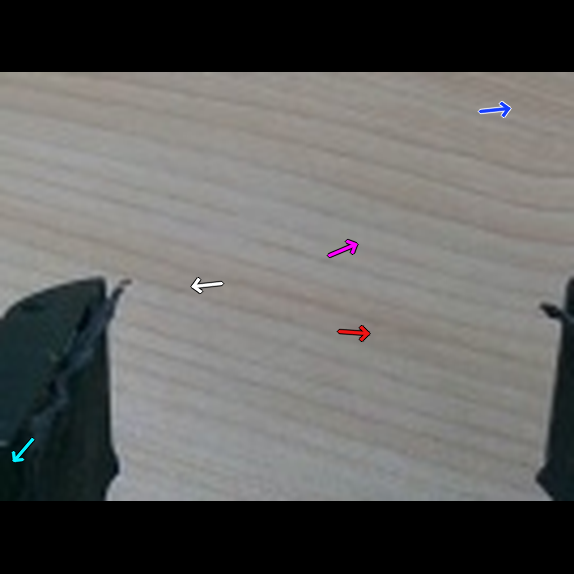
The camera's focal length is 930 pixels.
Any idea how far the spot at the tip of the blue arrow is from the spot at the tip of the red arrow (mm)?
70 millimeters
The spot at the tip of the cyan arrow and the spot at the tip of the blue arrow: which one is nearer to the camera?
the spot at the tip of the cyan arrow
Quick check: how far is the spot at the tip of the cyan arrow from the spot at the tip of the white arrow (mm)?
113 millimeters
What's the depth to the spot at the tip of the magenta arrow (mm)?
187 millimeters
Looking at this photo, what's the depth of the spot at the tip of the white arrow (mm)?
181 millimeters
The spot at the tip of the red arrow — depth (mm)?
174 millimeters
